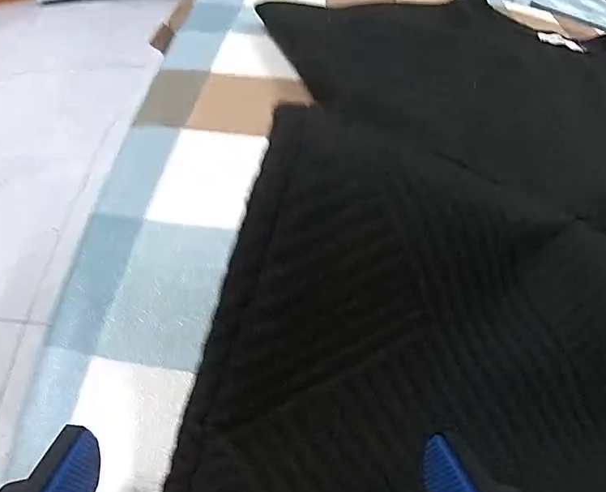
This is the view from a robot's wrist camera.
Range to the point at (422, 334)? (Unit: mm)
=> approx. 154 millimeters
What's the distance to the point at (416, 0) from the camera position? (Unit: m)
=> approx. 0.454 meters
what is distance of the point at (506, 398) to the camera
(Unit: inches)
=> approx. 5.8 inches
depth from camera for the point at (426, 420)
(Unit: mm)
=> approx. 140 millimeters
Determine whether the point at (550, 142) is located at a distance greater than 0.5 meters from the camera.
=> no
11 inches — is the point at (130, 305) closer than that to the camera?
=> yes
